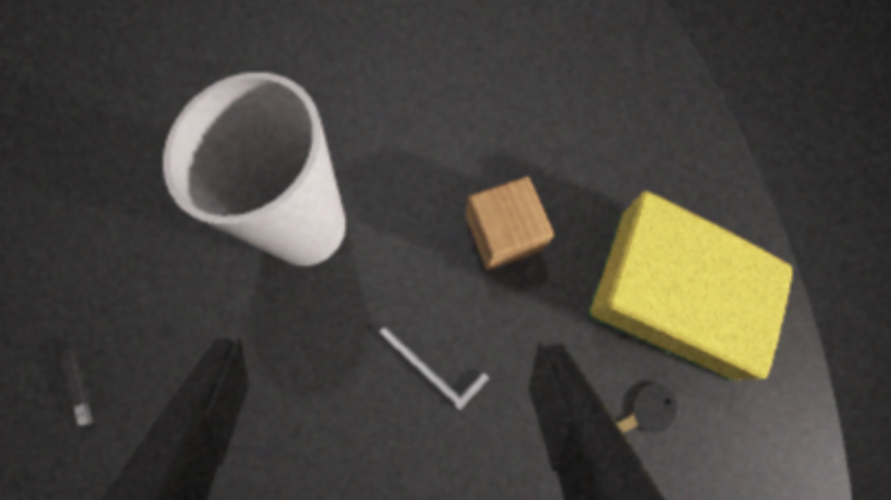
- Teleop check: in the wrist view, should I jog up or down to line up with the cup @ (253, 164), and how far (mm)? Roughly is fine.
- up 4 mm
- the 3d offset from hand to the key @ (651, 410) in hand frame
Report lengths in mm. Roughly is fine.
- right 146 mm, then down 109 mm, then forward 97 mm
- Work out how much the end effector should move sideways and vertically to point at the hex key @ (432, 377). Report lengths in mm. Roughly is fine.
- right 23 mm, then down 100 mm
